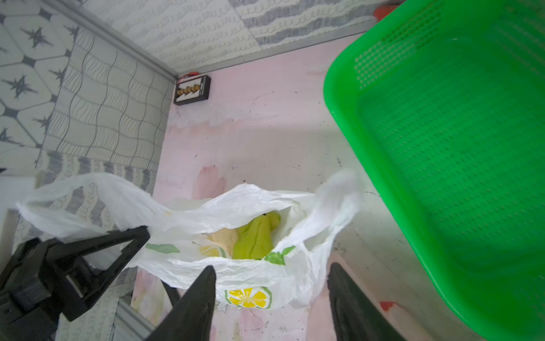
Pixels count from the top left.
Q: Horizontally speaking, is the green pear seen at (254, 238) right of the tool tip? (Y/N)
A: N.
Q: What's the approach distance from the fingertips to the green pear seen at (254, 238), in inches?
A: About 6.7 inches along the axis.
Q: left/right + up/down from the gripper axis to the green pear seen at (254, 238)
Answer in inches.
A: The gripper should go 1.1 inches left and 6.1 inches down.
